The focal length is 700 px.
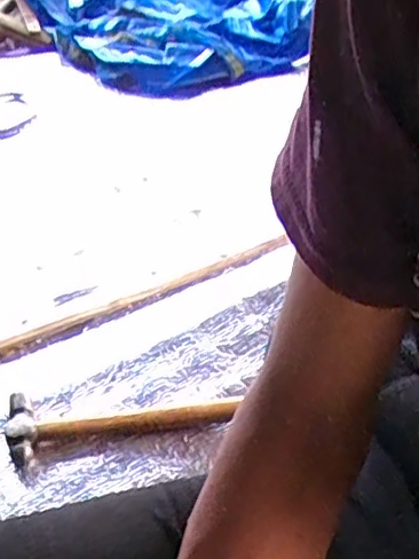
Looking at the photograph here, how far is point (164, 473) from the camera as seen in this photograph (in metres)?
0.632

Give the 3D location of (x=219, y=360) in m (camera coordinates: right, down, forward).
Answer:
(0.010, 0.085, 0.730)

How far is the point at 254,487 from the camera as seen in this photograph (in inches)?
14.20

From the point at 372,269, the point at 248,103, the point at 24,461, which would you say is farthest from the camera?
the point at 248,103

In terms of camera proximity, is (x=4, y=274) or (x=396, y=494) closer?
(x=396, y=494)

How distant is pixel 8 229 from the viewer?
90.8 cm

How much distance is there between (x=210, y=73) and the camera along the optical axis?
1.232 meters

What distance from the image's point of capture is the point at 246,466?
360 millimetres

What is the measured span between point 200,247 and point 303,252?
23.10 inches

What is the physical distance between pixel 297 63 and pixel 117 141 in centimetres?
37.1

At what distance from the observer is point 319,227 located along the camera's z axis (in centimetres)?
32.1

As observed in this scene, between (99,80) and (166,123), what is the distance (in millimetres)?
179

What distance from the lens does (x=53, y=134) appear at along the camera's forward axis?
114.7cm

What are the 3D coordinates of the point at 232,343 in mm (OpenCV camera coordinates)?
(25, 68, 745)

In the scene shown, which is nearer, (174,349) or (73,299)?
(174,349)

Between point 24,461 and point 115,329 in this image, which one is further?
point 115,329

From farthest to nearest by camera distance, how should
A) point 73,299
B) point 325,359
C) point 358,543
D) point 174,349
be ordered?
1. point 73,299
2. point 174,349
3. point 358,543
4. point 325,359

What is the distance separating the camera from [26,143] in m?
1.108

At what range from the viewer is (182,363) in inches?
28.50

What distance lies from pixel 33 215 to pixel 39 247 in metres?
0.067

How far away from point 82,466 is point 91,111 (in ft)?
2.326

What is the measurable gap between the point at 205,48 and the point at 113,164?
1.165ft

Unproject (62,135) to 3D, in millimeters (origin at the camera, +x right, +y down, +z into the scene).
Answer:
(-236, -229, 1136)
